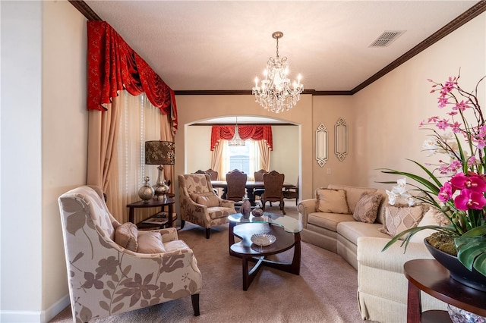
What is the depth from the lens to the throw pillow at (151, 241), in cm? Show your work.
Opposite edges: (137, 250), (165, 250)
Physical size across the view ≈ 24.4 cm
Size in pixels = 165 - 137 = 28 px
Focal length ≈ 230 px
Distance from the camera = focal length × physical size / size in pixels = 230 × 24.4 / 28 = 200.4 cm
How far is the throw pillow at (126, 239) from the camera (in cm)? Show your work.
Opposite edges: (129, 222), (129, 250)
Physical size across the view ≈ 21.2 cm
Size in pixels = 250 - 222 = 28 px
Distance from the camera = focal length × physical size / size in pixels = 230 × 21.2 / 28 = 174.1 cm
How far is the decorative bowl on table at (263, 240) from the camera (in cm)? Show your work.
Opposite edges: (250, 239), (276, 239)
Physical size across the view ≈ 27.8 cm
Size in pixels = 276 - 250 = 26 px
Distance from the camera = focal length × physical size / size in pixels = 230 × 27.8 / 26 = 245.9 cm
